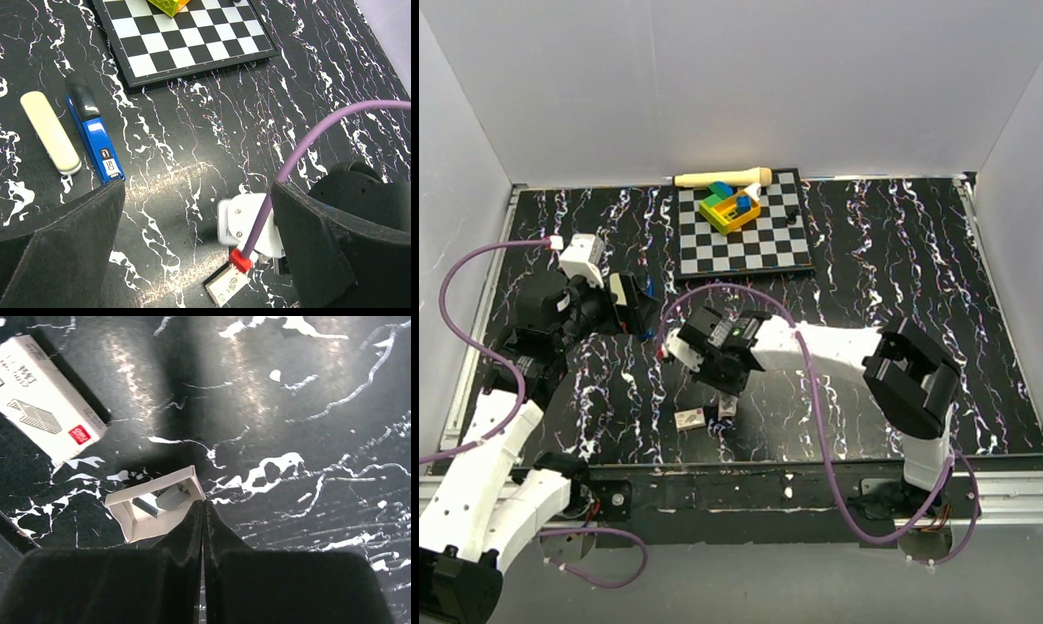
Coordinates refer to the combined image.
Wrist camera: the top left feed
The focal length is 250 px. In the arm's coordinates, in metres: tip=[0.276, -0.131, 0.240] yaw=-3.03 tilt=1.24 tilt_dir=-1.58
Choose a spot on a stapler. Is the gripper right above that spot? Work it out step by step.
Stapler: pixel (96, 138)
Where the gripper would land: (143, 219)
Error right in the image ≈ -0.073 m
Error up in the image ≈ 0.093 m
Image right, in the arm's axes = (cos(yaw), sin(yaw)) = (cos(-3.03), sin(-3.03)) = (-0.994, -0.111)
Image up, in the arm's axes = (-sin(yaw), cos(yaw)) = (0.111, -0.994)
Move = error right · image right + error up · image up = -0.073 · (-0.994, -0.111) + 0.093 · (0.111, -0.994) = (0.083, -0.084) m
Target = tip + move = (0.276, -0.131) + (0.083, -0.084) = (0.359, -0.215) m
Distance to move = √(0.083² + (-0.084)²) = 0.118 m
Lined up (within 0.02 m)? 0.118 ≥ 0.02, so no
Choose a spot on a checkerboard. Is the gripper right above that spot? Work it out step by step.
Checkerboard: pixel (193, 38)
Where the gripper would land: (143, 219)
Error right in the image ≈ 0.055 m
Error up in the image ≈ 0.309 m
Image right, in the arm's axes = (cos(yaw), sin(yaw)) = (cos(-3.03), sin(-3.03)) = (-0.994, -0.111)
Image up, in the arm's axes = (-sin(yaw), cos(yaw)) = (0.111, -0.994)
Move = error right · image right + error up · image up = 0.055 · (-0.994, -0.111) + 0.309 · (0.111, -0.994) = (-0.020, -0.313) m
Target = tip + move = (0.276, -0.131) + (-0.020, -0.313) = (0.256, -0.444) m
Distance to move = √((-0.020)² + (-0.313)²) = 0.314 m
Lined up (within 0.02 m)? 0.314 ≥ 0.02, so no
